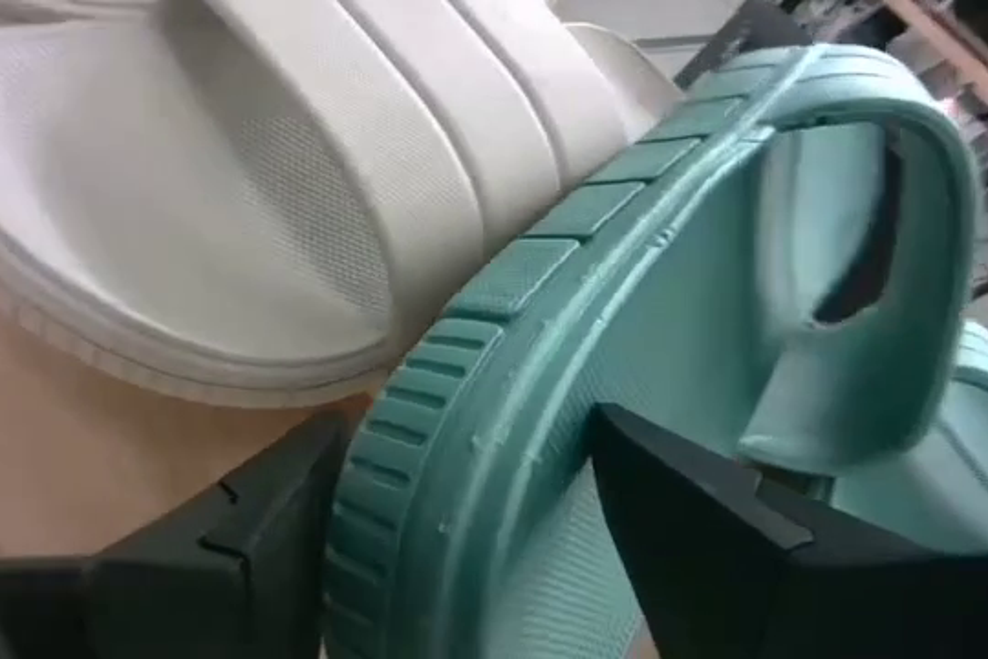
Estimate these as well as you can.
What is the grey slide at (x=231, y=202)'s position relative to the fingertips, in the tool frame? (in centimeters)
The displacement from the fingertips to the grey slide at (x=231, y=202) in the end-effector frame is 5.0 cm left, 3.6 cm up and 2.5 cm forward.

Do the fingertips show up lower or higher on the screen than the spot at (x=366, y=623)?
In the 2D image, the fingertips appear higher than the spot at (x=366, y=623).

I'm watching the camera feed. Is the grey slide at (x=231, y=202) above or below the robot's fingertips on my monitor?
In the picture, the grey slide at (x=231, y=202) is above the robot's fingertips.

